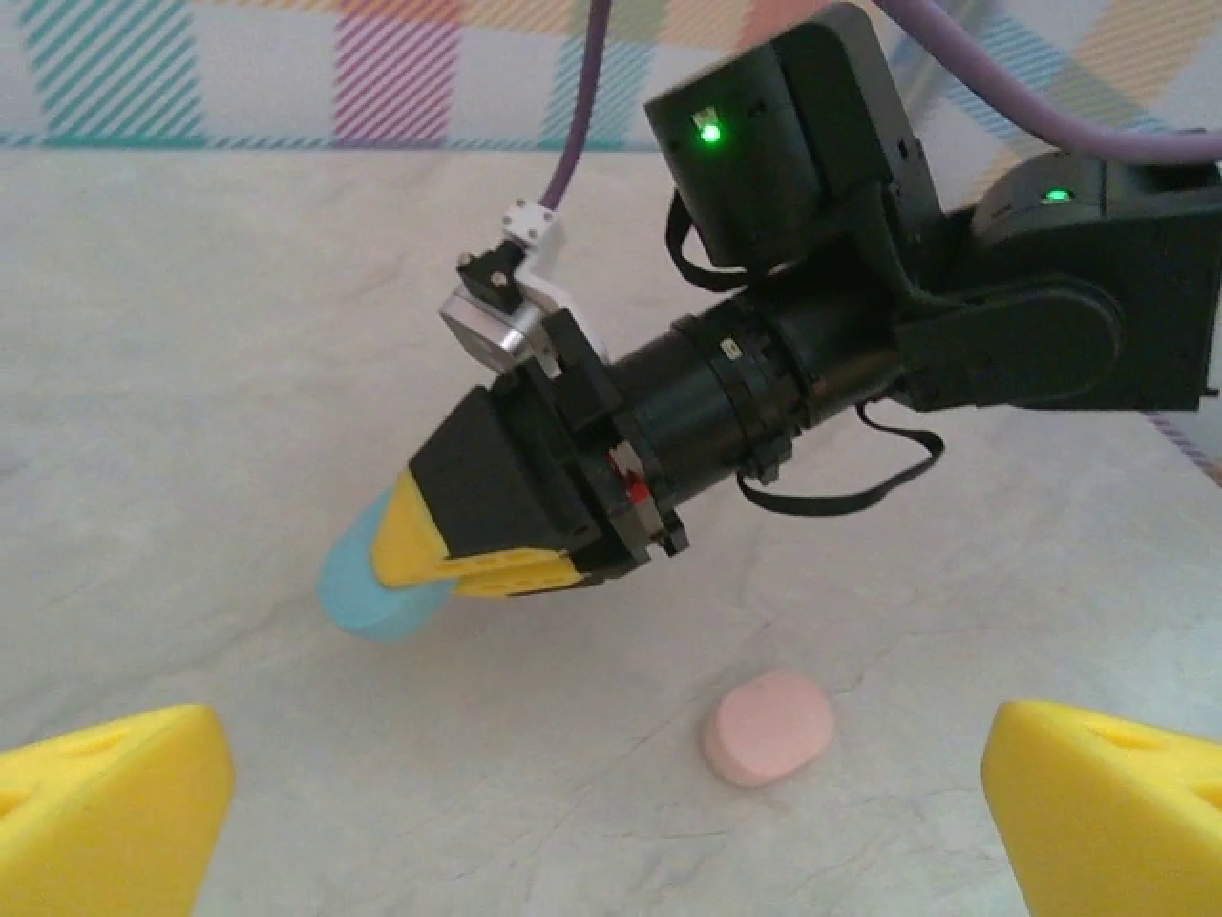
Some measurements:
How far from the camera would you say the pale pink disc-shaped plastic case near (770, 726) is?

32.2 centimeters from the camera.

